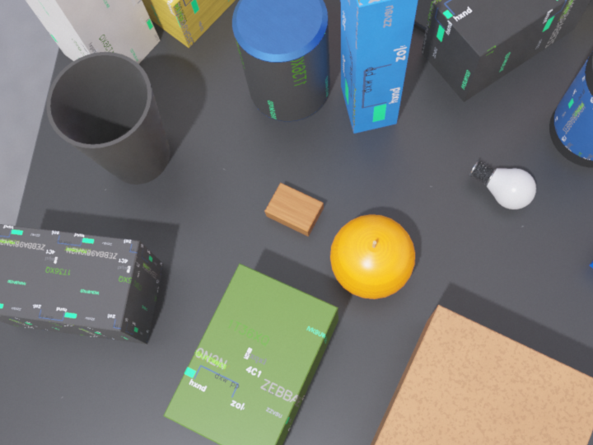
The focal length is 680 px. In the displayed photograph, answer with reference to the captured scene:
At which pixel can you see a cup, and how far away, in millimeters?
[107,113], 587 millimeters

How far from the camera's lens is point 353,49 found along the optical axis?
49.2 cm

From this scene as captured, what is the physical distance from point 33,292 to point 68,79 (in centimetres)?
16.6

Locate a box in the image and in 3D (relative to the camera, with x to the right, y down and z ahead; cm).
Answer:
(501, 25), at (16.2, -15.6, 54.4)

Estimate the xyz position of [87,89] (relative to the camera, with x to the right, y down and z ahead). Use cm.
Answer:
(-16.9, -10.8, 55.2)

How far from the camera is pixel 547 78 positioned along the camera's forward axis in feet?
2.011

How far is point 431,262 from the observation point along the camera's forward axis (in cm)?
56.9

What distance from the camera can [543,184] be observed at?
58.4 cm

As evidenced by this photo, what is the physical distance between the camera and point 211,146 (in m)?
0.614

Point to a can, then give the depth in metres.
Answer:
(284, 48), 0.514 metres

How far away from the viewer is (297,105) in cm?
58.4

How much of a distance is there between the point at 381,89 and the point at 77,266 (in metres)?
0.271

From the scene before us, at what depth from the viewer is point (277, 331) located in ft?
1.639

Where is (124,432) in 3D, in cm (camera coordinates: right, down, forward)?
(-13.7, 16.7, 54.4)

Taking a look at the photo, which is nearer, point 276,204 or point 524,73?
point 276,204

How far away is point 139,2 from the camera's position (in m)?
0.589

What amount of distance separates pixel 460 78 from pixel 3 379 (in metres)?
0.460

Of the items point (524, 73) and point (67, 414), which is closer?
point (67, 414)

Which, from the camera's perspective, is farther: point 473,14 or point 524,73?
point 524,73

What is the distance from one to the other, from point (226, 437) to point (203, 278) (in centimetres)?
14.6
